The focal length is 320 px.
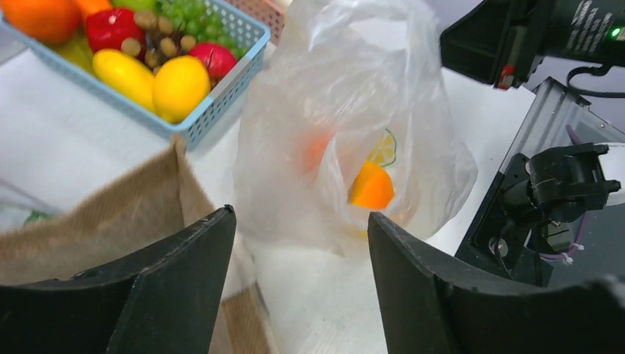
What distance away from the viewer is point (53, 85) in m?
0.467

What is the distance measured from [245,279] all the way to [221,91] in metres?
0.288

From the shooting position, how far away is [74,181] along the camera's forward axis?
42.1 centimetres

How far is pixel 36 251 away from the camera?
0.600ft

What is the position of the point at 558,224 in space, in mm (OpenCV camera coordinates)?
(388, 68, 494)

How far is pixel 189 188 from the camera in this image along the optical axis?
212mm

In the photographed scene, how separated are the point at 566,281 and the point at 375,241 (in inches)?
20.05

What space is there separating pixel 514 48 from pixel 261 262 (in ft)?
1.149

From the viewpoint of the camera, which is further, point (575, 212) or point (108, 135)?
point (108, 135)

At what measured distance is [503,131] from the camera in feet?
1.844

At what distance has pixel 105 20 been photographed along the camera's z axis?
1.357 feet

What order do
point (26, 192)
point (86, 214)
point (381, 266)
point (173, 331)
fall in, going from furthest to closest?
point (26, 192) → point (86, 214) → point (381, 266) → point (173, 331)

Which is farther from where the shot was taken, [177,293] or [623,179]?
[623,179]

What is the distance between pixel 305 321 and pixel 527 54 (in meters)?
0.358

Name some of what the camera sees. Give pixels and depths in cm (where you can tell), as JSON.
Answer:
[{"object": "orange fruit", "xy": [371, 189]}, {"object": "blue basket", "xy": [221, 85], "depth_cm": 41.3}, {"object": "grocery bag", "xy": [346, 110]}]

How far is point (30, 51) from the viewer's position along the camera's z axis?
0.481 metres

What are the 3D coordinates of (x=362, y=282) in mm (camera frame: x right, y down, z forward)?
(70, 136, 429)

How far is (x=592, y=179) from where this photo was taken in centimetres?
36.3
